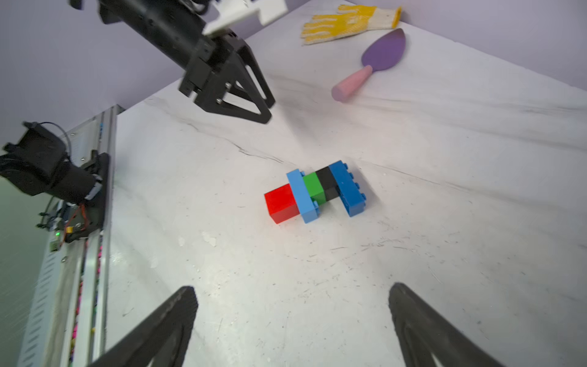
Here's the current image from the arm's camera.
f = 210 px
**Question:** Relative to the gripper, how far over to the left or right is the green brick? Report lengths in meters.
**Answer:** right by 0.027 m

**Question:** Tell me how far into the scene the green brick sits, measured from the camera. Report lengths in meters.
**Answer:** 0.288 m

